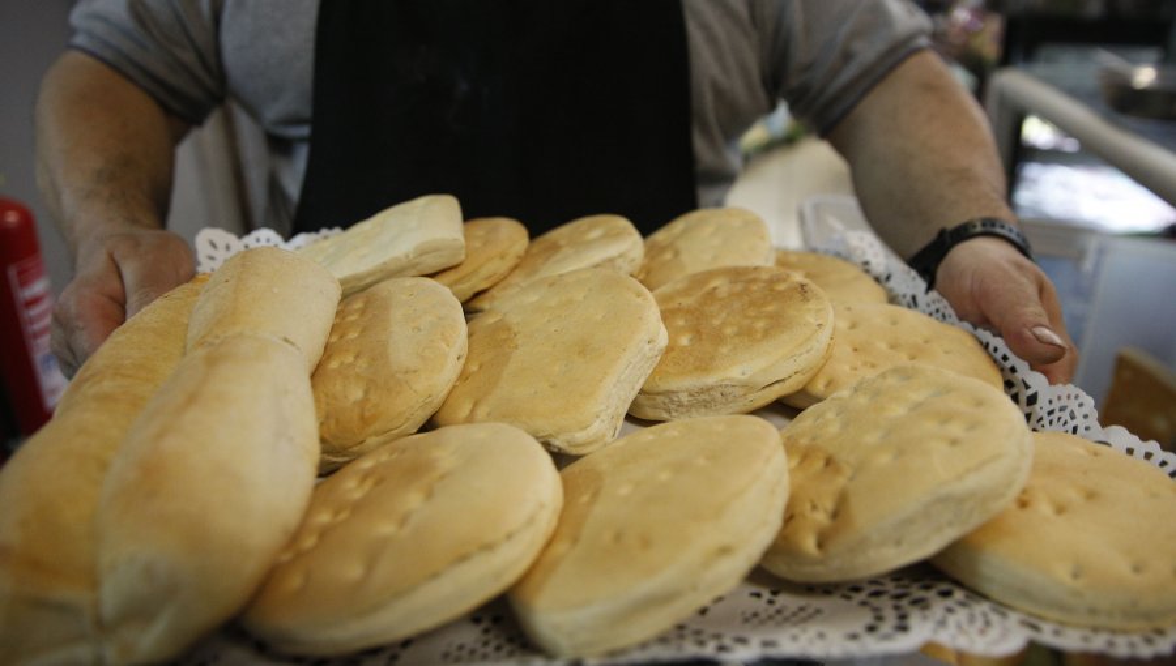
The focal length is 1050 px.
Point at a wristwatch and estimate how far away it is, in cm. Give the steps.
Pixel: (959, 237)
Endpoints: (907, 263), (1018, 229)
Size in the image = sqrt((1018 - 907)^2 + (263 - 229)^2) = 116 px
Real size: about 6.4 cm
Distance from the camera = focal length * real size / size in the image = 1050 * 6.4 / 116 = 57.9 cm
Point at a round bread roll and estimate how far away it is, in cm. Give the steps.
Pixel: (410, 541)
Endpoints: (248, 630), (549, 457)
Size in the image = sqrt((549 - 248)^2 + (630 - 457)^2) = 347 px
Real size: about 11.6 cm
Distance from the camera = focal length * real size / size in the image = 1050 * 11.6 / 347 = 35.1 cm
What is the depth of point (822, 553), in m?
0.367
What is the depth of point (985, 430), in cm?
37.6
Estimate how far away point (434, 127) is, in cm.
66.5
